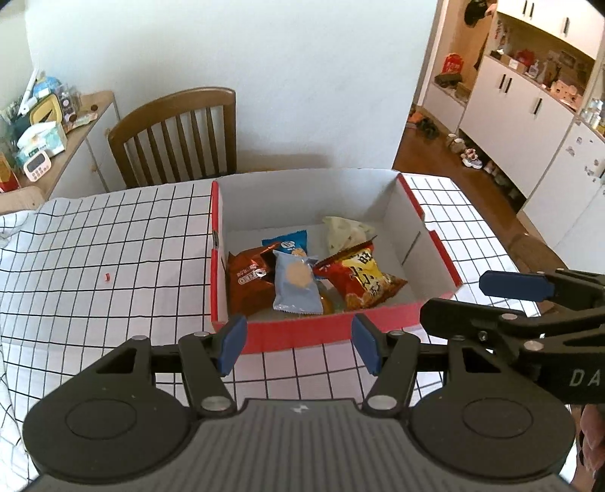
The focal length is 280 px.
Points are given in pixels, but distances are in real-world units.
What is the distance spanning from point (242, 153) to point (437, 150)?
1.856 metres

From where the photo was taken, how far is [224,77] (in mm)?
895

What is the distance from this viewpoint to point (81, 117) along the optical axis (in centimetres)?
66.4

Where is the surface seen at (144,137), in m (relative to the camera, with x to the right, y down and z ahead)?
(-0.511, -0.378, 0.775)

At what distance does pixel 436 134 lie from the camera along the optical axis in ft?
7.543

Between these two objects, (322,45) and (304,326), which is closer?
(304,326)

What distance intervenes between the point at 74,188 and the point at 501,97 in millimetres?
2636

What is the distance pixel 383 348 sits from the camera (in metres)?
0.093

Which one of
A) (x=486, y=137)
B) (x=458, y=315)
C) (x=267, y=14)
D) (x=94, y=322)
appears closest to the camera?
(x=458, y=315)

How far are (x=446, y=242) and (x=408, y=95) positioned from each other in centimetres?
95.7

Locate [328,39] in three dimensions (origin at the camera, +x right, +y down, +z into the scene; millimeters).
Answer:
(109, -798, 837)

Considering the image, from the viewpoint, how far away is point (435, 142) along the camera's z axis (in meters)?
2.271

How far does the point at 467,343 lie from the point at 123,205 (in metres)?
0.574

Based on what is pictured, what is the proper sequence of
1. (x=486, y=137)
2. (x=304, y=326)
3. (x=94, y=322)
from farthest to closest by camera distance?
(x=486, y=137) > (x=94, y=322) > (x=304, y=326)

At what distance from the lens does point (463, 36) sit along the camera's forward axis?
6.096ft

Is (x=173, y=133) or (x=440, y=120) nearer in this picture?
(x=173, y=133)

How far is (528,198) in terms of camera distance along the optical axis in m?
1.580

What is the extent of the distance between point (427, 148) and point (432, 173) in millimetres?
397

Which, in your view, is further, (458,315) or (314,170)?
(314,170)

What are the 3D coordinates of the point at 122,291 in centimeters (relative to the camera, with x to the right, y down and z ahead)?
(-26.9, 5.9, 36.7)

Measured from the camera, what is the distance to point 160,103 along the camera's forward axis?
72.1 centimetres

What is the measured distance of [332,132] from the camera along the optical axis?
1.200 meters

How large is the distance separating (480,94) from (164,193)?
251.4 centimetres
